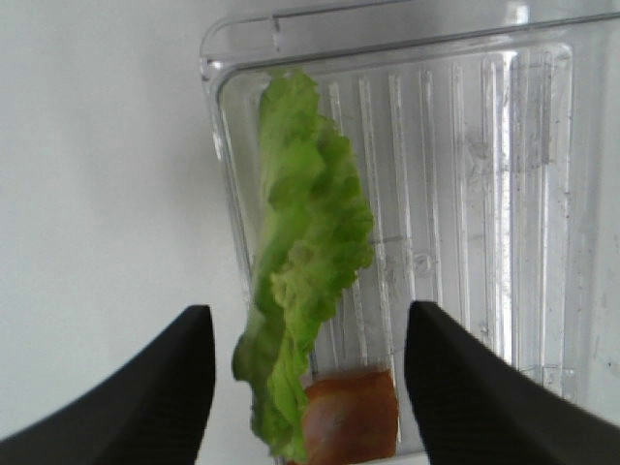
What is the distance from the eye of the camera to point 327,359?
0.203 meters

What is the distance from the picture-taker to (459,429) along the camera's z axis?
0.087 m

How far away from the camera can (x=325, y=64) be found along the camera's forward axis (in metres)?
0.169

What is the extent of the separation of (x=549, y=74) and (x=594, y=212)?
0.060 m

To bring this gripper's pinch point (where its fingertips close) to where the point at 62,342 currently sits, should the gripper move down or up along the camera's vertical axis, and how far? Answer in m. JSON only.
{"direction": "down", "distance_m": 0.020}

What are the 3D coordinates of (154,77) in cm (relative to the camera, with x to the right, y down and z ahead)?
(-5.3, -4.6, 16.5)

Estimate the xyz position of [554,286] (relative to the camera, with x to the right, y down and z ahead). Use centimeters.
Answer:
(10.3, 3.1, 20.2)

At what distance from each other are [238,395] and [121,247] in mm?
80

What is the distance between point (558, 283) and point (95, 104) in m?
0.193

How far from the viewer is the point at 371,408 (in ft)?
0.671

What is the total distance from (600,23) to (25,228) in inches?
8.69

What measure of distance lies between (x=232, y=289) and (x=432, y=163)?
0.092 meters

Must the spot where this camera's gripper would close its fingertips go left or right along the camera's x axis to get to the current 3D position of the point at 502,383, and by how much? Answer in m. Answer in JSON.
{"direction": "right", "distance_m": 0.033}

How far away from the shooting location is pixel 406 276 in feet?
0.640

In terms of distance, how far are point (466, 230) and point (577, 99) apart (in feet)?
0.206

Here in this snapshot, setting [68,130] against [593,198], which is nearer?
[68,130]

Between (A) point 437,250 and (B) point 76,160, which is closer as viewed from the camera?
(B) point 76,160

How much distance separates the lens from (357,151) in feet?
0.587

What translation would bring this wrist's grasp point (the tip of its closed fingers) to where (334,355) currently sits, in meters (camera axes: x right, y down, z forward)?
(0.011, 0.029, 0.082)

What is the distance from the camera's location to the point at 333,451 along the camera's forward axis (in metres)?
0.209

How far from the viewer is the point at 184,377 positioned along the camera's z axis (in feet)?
0.310

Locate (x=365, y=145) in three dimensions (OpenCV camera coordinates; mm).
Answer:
(22, -25, 179)

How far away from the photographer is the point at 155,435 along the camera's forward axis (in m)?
0.078

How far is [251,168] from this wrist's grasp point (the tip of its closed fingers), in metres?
0.077

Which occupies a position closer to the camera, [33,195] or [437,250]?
[33,195]
